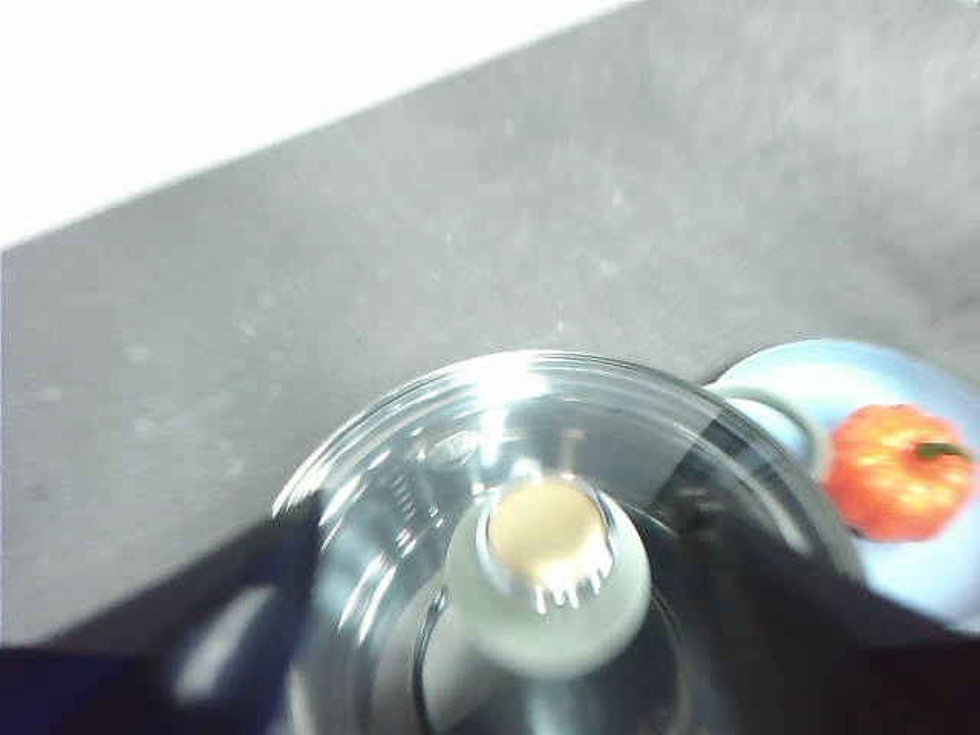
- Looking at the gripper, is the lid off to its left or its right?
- Left
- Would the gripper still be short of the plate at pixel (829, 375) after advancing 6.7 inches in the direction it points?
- Yes
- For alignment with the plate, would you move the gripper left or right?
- Right
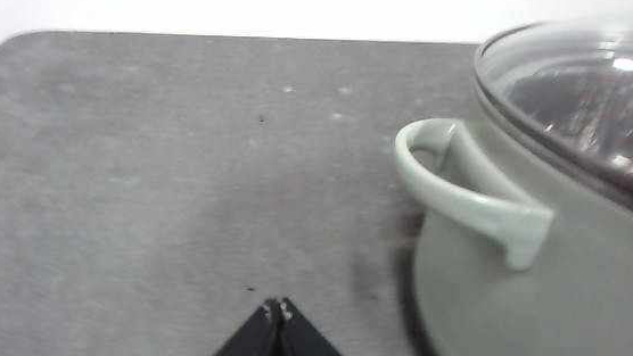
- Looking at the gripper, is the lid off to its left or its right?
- Right
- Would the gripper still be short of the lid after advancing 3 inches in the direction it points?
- Yes
